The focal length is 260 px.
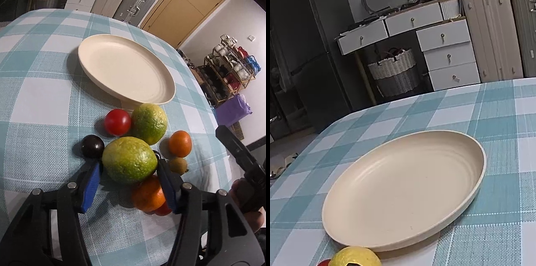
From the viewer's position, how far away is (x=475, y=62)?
1807mm

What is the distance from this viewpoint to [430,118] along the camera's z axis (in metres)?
0.497

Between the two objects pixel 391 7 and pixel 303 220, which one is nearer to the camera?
pixel 303 220

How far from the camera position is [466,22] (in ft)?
5.542

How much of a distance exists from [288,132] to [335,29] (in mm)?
1418

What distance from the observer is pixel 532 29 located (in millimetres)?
1530

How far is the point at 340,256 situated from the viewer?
189mm

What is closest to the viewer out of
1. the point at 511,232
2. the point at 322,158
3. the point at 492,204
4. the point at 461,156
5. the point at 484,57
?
the point at 511,232

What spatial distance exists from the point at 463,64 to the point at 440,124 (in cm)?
152.1

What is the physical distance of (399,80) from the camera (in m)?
2.060

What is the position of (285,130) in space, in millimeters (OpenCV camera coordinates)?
(-1467, -118, 2986)

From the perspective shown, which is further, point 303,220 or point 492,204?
point 303,220

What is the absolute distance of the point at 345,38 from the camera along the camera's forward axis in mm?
1995

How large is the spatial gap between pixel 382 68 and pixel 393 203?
183.1cm

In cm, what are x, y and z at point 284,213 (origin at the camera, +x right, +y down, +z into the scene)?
(-21.1, 12.0, 40.0)

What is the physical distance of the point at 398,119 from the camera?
55.0cm

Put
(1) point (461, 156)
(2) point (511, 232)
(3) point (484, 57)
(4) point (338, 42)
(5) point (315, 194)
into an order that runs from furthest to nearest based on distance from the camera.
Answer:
(4) point (338, 42)
(3) point (484, 57)
(5) point (315, 194)
(1) point (461, 156)
(2) point (511, 232)

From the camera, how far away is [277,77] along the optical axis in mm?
2631

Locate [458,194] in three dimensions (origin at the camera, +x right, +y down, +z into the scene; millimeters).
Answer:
(59, 66, 266)

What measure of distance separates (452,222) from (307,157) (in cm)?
44.8

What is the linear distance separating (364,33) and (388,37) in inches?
7.74

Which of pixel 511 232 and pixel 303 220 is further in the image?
pixel 303 220

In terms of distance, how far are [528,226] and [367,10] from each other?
8.185 ft
